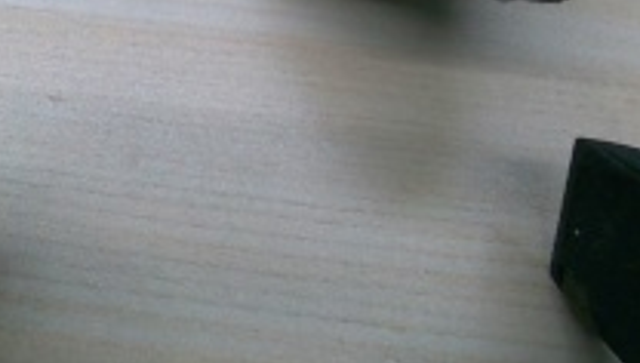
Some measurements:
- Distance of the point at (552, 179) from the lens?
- Approximately 11.8 cm
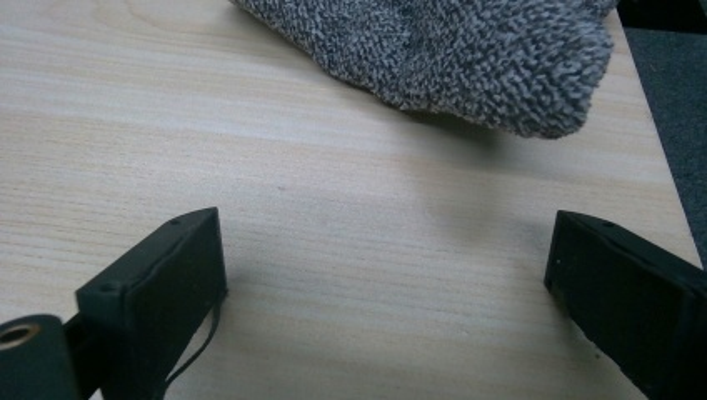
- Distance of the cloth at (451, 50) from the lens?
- Approximately 9.6 cm
